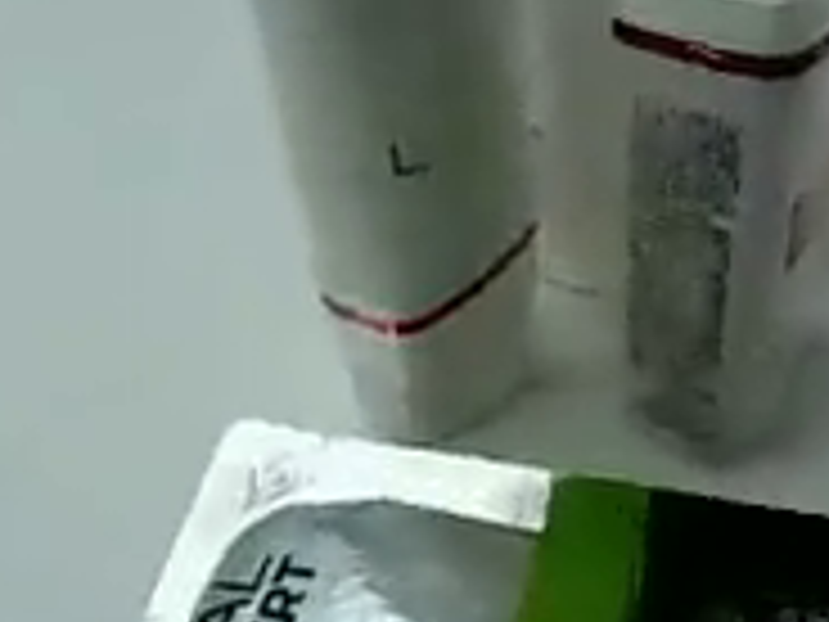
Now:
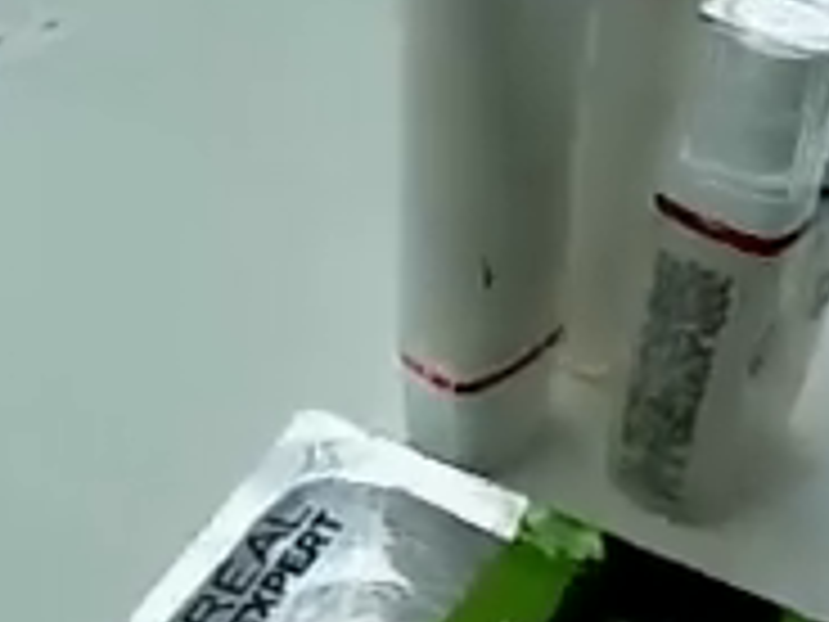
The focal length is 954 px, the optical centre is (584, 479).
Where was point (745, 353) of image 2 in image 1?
[777, 228]
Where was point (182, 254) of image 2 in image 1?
[105, 225]
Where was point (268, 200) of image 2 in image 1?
[201, 147]
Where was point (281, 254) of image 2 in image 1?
[215, 204]
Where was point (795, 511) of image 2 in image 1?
out of view
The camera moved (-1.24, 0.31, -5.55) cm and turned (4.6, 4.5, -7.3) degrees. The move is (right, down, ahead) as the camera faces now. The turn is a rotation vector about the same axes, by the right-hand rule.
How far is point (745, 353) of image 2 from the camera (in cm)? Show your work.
Same point in image 1: (777, 228)
Lens distortion: too large to triangulate
Estimated depth ≈ 20.0 cm
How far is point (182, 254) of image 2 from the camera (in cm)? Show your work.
Same point in image 1: (105, 225)
Lens distortion: too large to triangulate
Estimated depth ≈ 29.1 cm
